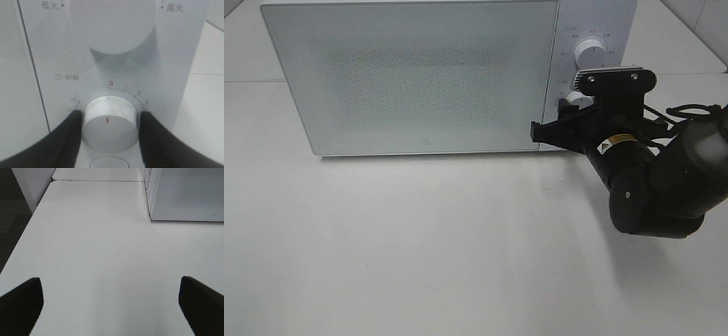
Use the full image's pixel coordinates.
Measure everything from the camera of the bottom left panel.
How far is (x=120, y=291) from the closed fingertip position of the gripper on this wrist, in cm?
26.7

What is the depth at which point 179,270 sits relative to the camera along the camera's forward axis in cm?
41.1

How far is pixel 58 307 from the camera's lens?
0.357 m

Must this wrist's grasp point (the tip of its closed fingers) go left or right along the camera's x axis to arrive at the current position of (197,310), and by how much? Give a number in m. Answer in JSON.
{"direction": "right", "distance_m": 0.050}

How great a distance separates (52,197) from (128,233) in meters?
0.326

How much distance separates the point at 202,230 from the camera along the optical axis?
0.496m

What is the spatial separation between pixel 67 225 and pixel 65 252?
0.103m

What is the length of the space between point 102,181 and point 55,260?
40.1 centimetres

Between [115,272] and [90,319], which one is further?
[115,272]

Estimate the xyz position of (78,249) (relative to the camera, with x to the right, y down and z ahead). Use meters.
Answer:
(-0.088, 0.014, 0.461)

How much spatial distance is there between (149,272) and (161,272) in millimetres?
29

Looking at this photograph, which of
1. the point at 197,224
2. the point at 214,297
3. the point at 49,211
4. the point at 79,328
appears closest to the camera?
the point at 214,297

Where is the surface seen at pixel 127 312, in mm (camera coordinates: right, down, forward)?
(32, 137, 347)

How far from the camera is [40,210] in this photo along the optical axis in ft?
1.898

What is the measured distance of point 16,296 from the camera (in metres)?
0.090

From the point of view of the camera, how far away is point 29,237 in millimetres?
497

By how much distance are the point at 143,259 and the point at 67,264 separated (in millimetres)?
191

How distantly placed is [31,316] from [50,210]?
1.722 ft

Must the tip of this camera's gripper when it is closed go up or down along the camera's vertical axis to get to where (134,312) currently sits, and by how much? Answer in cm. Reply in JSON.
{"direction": "down", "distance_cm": 10.5}

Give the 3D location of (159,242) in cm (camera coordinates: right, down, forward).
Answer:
(13.2, -0.6, 47.2)

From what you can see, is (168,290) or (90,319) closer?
(90,319)

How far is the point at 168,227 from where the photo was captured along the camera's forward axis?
50.8cm

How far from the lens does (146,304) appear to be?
357 millimetres

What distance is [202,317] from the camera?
96 mm

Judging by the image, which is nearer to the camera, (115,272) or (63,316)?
(63,316)

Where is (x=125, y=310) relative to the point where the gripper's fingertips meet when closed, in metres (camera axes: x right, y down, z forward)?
(0.029, 0.102, 0.229)

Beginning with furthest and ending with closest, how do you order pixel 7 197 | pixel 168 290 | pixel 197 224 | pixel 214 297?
1. pixel 7 197
2. pixel 197 224
3. pixel 168 290
4. pixel 214 297
